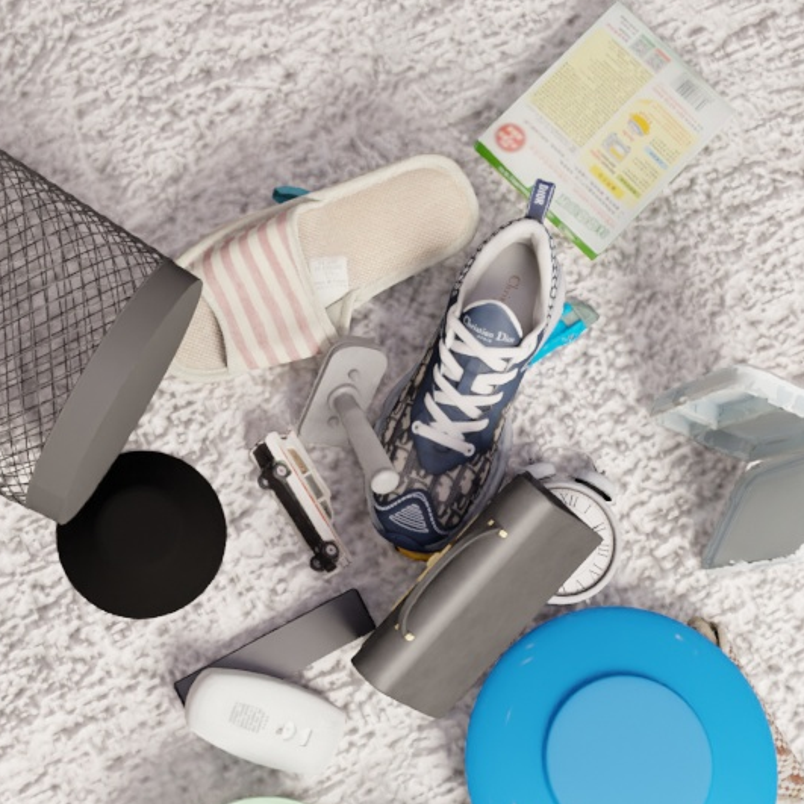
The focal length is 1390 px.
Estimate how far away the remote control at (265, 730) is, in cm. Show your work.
Edges: (188, 691), (340, 746)
Physical span across the view ≈ 11.5 cm
Apparent span = sqrt((340 - 188)^2 + (746 - 691)^2) = 162 px
Depth = focal length * physical span / apparent span = 1390 * 11.5 / 162 = 98.7 cm
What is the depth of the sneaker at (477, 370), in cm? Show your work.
Edges: (553, 188), (373, 519)
Physical span across the view ≈ 26.7 cm
Apparent span = sqrt((553 - 373)^2 + (519 - 188)^2) = 377 px
Depth = focal length * physical span / apparent span = 1390 * 26.7 / 377 = 98.4 cm
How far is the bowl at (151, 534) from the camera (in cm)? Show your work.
Edges: (55, 534), (226, 534)
Physical span across the view ≈ 12.2 cm
Apparent span = 226 - 55 = 171 px
Depth = focal length * physical span / apparent span = 1390 * 12.2 / 171 = 99.2 cm
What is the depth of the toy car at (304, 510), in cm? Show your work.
Edges: (265, 436), (340, 565)
Physical span across the view ≈ 10.9 cm
Apparent span = sqrt((340 - 265)^2 + (565 - 436)^2) = 149 px
Depth = focal length * physical span / apparent span = 1390 * 10.9 / 149 = 101.7 cm
